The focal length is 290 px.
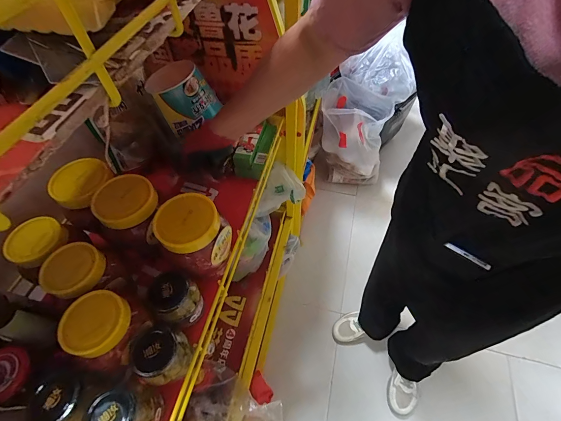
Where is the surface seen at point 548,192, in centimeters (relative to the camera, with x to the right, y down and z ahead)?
(22.3, -1.5, 23.6)

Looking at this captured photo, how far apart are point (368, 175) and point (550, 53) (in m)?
1.274

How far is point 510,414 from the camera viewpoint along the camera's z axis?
33.70 inches

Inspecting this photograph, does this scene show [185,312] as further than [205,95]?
No

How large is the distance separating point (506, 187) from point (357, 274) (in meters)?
1.103

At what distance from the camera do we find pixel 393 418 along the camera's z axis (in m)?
0.908

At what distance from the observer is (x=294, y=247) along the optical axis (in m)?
1.076

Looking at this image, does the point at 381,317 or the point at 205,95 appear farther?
the point at 381,317

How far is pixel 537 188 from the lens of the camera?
0.242m

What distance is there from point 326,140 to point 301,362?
3.102 ft

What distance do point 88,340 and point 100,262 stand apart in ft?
0.366

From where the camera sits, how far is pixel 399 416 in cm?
91.1

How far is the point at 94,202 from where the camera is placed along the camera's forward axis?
0.448 metres

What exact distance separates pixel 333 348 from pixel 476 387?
0.465 metres

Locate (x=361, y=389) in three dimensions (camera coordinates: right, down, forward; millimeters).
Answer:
(281, 620, 985)

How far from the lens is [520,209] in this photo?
10.92 inches

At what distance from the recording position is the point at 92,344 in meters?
0.344

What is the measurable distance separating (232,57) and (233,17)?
0.242ft

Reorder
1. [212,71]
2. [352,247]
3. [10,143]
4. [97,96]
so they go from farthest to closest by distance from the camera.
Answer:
[352,247], [212,71], [97,96], [10,143]

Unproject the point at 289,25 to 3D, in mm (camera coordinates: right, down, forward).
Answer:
(16, -351, 542)

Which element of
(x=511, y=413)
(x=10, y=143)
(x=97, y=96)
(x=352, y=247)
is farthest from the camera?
(x=352, y=247)

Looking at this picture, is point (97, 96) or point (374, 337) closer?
point (97, 96)

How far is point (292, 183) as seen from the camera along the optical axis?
2.564 feet
